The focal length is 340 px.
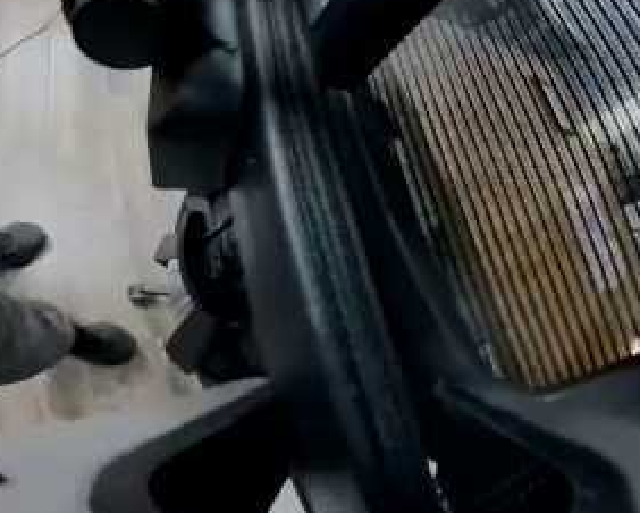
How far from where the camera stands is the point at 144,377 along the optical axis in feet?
3.03

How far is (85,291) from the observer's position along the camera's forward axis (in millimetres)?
905

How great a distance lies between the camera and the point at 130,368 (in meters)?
0.91

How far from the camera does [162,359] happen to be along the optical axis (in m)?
0.96

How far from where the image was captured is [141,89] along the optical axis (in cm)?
109.1

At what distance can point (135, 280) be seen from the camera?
982 mm
